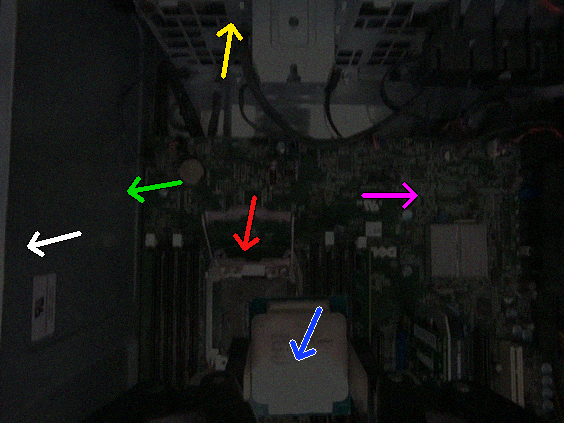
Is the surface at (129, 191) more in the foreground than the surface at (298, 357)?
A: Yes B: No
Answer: B
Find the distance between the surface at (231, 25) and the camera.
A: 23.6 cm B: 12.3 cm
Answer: A
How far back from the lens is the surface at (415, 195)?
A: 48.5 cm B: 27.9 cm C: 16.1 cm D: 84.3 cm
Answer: B
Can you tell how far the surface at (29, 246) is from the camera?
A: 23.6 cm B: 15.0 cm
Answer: B
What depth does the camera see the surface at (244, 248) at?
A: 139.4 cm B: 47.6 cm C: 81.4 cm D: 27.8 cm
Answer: D
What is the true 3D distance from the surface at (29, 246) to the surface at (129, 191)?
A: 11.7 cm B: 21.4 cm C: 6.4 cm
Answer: A
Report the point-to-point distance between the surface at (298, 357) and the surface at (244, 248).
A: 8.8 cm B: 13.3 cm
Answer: B
